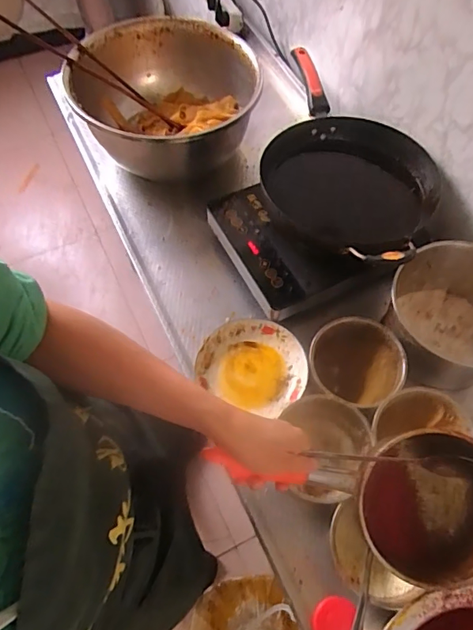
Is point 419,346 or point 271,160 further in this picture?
point 271,160

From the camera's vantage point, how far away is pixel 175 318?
86.9 cm

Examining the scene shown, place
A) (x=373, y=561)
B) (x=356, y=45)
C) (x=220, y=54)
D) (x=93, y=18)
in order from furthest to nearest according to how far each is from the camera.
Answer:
(x=93, y=18), (x=220, y=54), (x=356, y=45), (x=373, y=561)

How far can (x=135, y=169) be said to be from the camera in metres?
1.022

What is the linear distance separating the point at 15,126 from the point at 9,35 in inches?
16.95

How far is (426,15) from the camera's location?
0.757 m

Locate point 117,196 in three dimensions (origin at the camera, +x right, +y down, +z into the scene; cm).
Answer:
(-24.8, -24.9, 100.7)

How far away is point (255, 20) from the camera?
4.180ft

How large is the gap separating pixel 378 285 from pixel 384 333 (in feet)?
0.329

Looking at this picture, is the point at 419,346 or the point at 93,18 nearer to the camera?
the point at 419,346

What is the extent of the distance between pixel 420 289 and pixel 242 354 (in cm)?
38.0

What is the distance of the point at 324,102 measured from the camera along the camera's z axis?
918mm

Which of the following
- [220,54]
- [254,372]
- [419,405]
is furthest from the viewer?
[220,54]

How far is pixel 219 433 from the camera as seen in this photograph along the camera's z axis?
0.420 m

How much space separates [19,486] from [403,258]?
0.608 metres

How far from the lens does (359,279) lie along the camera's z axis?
82.5cm

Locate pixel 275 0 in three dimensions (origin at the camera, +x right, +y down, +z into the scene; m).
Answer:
(0.100, -0.780, 1.185)

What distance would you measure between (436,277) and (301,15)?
722mm

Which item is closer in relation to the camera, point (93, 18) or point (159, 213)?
point (159, 213)

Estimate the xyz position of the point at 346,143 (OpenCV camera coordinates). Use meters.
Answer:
(0.225, -0.346, 0.937)

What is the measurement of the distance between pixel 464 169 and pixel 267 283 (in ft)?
1.307

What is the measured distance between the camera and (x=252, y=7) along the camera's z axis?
1244 mm

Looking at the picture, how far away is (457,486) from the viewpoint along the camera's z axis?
575 mm
